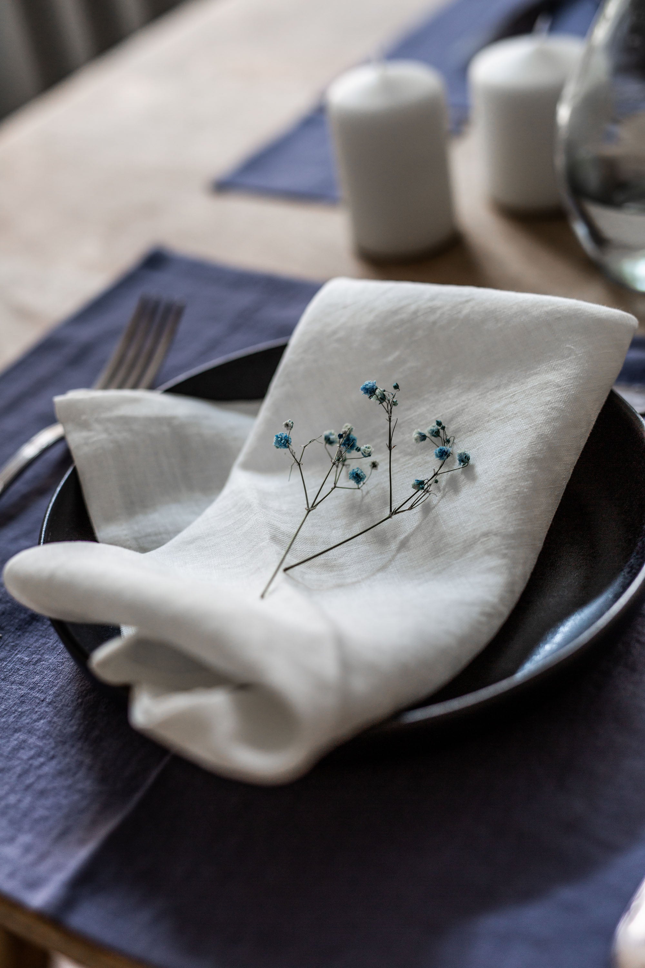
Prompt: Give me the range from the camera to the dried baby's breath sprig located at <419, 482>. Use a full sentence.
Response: The dried baby's breath sprig located at <419, 482> lies at roughly 53.9 centimetres from the camera.

